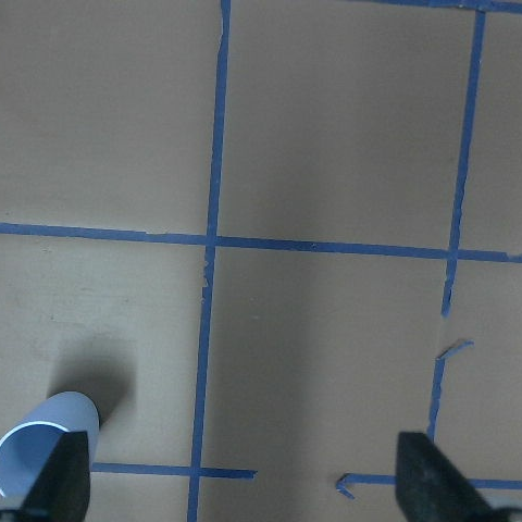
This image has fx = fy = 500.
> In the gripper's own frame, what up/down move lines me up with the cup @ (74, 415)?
down 0.106 m
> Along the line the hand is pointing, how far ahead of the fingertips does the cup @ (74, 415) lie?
0.266 m
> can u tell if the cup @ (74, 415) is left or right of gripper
left
